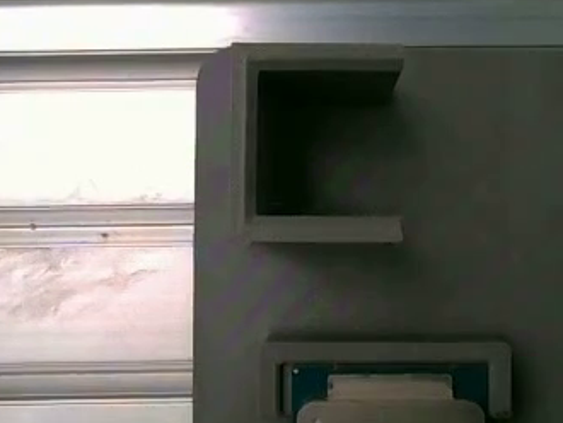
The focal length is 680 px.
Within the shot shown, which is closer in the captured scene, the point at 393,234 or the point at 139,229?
the point at 393,234

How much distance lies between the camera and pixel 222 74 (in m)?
0.17

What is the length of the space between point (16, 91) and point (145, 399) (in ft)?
0.28

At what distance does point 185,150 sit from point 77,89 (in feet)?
0.11

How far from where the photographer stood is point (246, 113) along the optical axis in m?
0.13

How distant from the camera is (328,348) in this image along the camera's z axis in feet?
0.51

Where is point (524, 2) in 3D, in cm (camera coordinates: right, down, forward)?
(6.3, -5.5, 17.0)

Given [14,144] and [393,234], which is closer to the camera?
[393,234]

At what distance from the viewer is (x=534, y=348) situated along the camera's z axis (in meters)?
0.16

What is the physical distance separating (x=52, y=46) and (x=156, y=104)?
0.102ft

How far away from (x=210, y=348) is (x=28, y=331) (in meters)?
0.05

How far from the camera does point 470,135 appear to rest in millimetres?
165

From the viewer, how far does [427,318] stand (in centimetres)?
16.5

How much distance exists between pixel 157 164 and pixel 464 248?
81 mm

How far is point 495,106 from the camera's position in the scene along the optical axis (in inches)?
6.49

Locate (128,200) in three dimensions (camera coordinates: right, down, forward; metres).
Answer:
(-0.039, -0.003, 0.178)

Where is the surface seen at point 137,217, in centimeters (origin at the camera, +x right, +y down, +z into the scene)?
(-3.7, 0.1, 17.8)

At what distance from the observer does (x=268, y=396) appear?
15.5 centimetres

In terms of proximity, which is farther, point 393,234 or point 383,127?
point 383,127

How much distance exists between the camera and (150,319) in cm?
17.7

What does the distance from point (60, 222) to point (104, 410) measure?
4.9 cm
